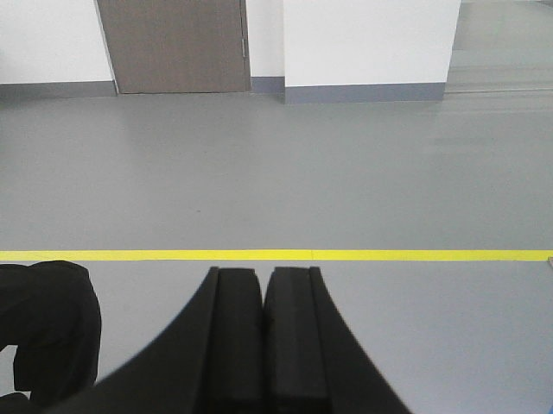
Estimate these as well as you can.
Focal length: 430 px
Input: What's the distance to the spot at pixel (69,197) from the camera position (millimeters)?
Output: 1824 millimeters
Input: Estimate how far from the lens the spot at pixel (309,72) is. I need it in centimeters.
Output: 251.2 centimeters
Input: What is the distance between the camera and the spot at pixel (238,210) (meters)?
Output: 1.685 meters
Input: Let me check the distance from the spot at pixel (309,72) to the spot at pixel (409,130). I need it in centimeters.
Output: 68.6 centimeters
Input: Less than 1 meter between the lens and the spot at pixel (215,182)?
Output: no
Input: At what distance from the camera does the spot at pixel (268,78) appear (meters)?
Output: 2.774 meters
